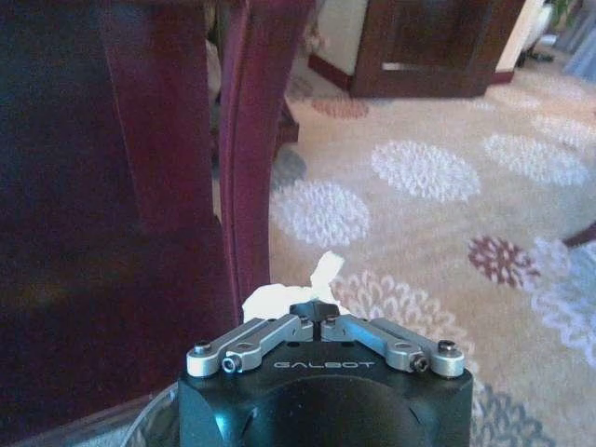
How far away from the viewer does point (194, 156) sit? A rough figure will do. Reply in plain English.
The camera is 831 mm from point (194, 156).
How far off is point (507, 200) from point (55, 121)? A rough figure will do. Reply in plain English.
I get 1401 mm.
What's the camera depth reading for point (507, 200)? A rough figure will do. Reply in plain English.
About 1333 mm.
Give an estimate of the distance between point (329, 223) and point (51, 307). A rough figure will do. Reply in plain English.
Somewhere around 738 mm.
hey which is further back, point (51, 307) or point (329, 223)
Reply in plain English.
That's point (329, 223).
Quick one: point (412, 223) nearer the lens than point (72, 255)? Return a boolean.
False
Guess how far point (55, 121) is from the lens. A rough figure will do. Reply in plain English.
It's roughly 675 mm from the lens.
